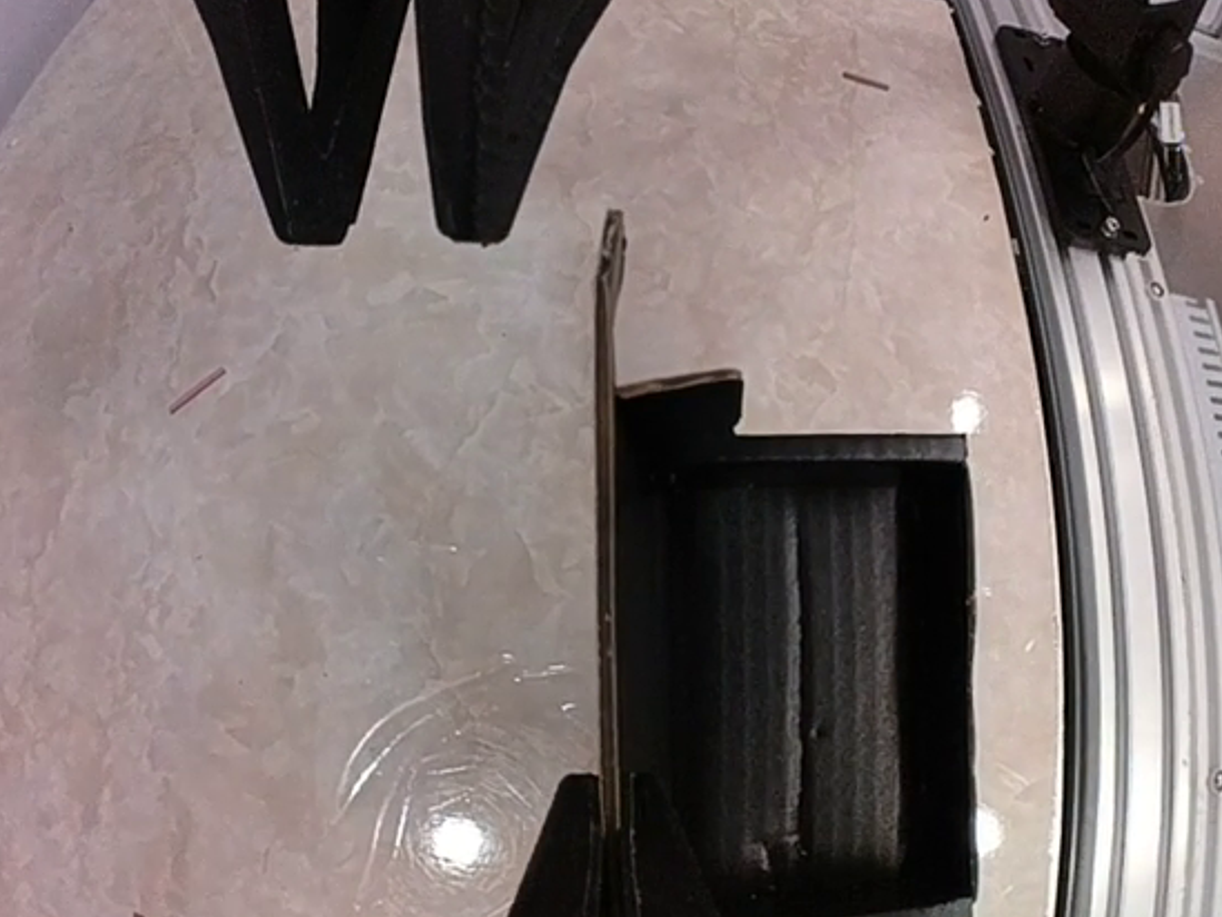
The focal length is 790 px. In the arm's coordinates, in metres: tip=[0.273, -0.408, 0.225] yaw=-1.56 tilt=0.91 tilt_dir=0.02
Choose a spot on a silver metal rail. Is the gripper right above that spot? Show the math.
Silver metal rail: pixel (1176, 762)
Going straight down, the gripper lands at: (612, 782)
Offset right in the picture ≈ 0.270 m
Offset up in the picture ≈ -0.027 m (measured in the arm's xy plane; from this camera angle, the point appears above the landing spot)
Picture right, in the arm's axes = (cos(yaw), sin(yaw)) = (cos(-1.56), sin(-1.56)) = (0.011, -1.000)
Picture up, in the arm's axes = (-sin(yaw), cos(yaw)) = (1.000, 0.011)
Move = offset right × picture right + offset up × picture up = 0.270 × (0.011, -1.000) + (-0.027) × (1.000, 0.011) = (-0.024, -0.270) m
New position = tip + move = (0.273, -0.408) + (-0.024, -0.270) = (0.249, -0.678) m
Distance to move = √((-0.024)² + (-0.270)²) = 0.271 m
Lined up (within 0.02 m)? 0.271 ≥ 0.02, so no
